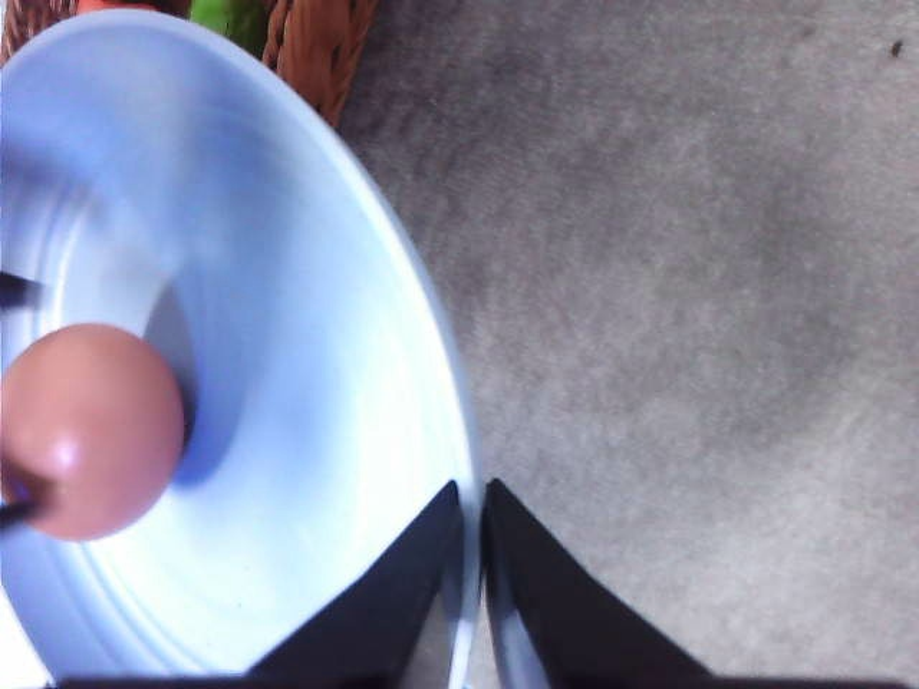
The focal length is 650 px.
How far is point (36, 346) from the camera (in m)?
0.17
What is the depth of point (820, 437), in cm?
19.0
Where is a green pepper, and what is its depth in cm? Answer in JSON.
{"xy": [240, 20], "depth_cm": 26.6}
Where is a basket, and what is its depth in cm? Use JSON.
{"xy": [313, 43], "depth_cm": 22.6}
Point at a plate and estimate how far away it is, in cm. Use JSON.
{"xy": [187, 208], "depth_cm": 16.6}
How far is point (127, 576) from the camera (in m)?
0.20
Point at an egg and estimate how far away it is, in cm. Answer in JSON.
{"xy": [91, 405], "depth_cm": 16.4}
